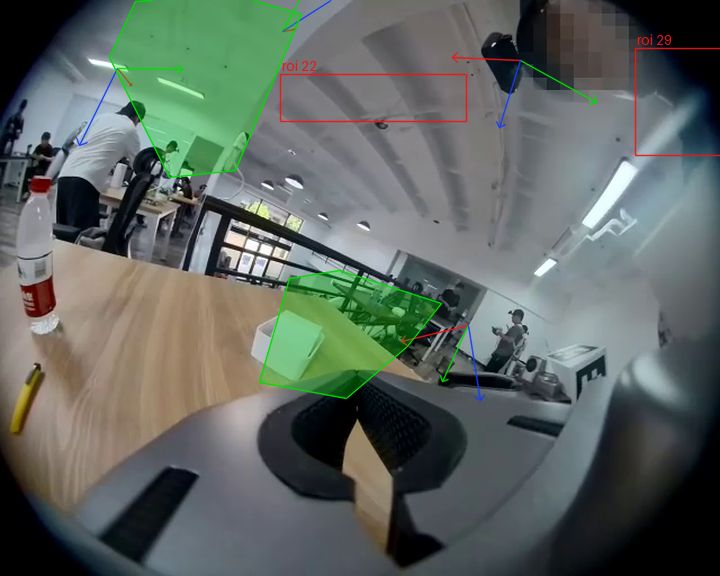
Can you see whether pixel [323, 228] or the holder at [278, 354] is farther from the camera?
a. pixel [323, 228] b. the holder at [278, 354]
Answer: a.
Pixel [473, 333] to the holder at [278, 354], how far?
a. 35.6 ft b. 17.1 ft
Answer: b.
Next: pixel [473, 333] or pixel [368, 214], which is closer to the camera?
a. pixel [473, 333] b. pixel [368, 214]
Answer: a.
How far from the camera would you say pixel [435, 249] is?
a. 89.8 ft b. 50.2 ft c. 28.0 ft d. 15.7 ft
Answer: d.
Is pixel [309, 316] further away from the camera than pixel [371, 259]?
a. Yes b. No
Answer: b.
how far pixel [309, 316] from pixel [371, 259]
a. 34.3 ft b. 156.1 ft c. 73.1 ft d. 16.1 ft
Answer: d.
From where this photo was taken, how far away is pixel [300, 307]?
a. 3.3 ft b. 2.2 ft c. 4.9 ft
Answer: b.
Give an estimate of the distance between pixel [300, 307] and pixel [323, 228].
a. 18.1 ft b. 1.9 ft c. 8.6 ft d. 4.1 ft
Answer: a.
